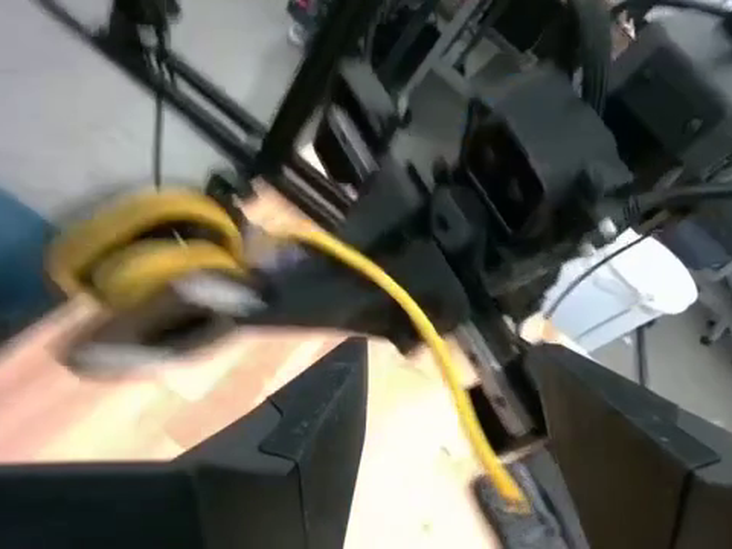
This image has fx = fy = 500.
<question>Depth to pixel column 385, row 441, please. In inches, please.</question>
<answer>21.3</answer>
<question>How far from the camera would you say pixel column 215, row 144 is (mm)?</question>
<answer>685</answer>
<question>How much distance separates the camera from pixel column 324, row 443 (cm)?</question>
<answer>6.9</answer>
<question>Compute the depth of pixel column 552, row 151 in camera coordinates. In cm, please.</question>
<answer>16.3</answer>
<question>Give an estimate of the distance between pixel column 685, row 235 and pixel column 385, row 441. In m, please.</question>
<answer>2.533</answer>
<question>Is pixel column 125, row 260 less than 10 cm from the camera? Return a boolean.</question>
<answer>False</answer>
